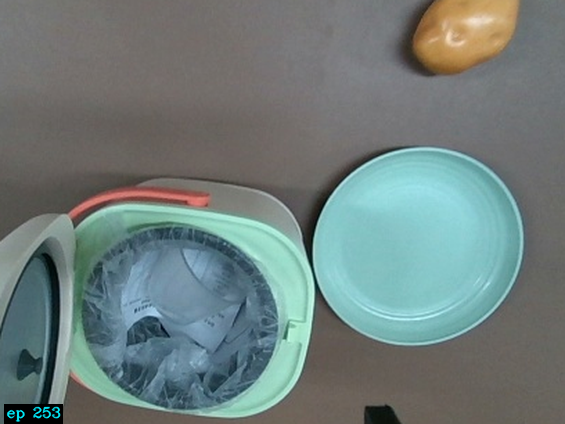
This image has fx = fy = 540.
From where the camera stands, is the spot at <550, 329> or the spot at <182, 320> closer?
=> The spot at <182, 320>.
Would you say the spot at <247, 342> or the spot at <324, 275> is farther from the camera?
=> The spot at <324, 275>.
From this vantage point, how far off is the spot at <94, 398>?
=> 58.1 centimetres.
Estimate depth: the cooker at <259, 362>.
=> 36.8 centimetres.
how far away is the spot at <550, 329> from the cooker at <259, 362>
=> 34.9 centimetres.
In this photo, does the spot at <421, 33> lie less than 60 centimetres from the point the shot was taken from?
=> Yes.
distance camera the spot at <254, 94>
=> 50.7 centimetres.
